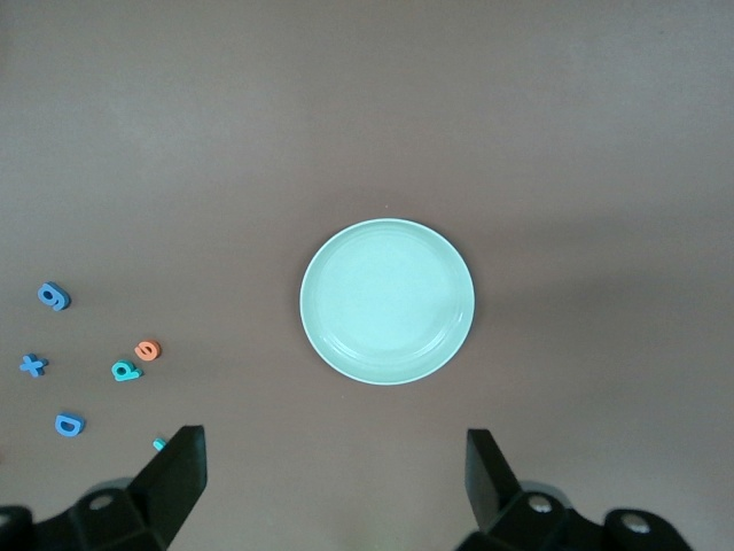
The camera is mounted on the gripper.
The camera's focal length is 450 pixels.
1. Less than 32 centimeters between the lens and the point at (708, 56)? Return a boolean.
false
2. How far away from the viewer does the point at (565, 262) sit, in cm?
Around 51.3 centimeters.
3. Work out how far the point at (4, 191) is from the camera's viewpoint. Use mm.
Around 500 millimeters.
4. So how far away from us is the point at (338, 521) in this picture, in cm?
Looks like 61.6 centimeters.
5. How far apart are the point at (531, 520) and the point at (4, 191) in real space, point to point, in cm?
About 62.4 centimeters.
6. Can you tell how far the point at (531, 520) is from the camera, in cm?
Maybe 9.9 centimeters.
